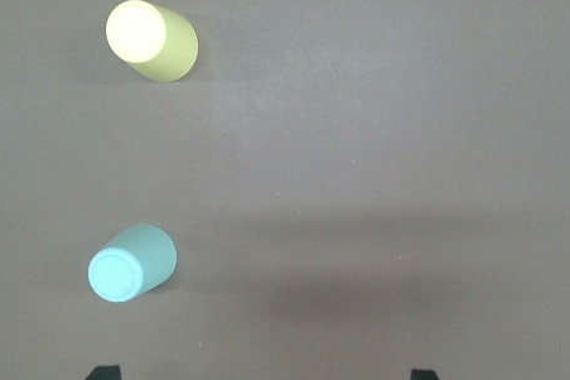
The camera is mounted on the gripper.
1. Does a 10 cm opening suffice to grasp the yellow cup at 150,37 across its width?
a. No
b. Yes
b. Yes
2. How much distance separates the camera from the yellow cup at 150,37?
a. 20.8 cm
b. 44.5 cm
b. 44.5 cm
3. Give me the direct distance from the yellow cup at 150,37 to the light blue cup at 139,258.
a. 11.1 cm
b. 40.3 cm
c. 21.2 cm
c. 21.2 cm
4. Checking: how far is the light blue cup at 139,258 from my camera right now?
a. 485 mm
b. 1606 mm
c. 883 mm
a. 485 mm
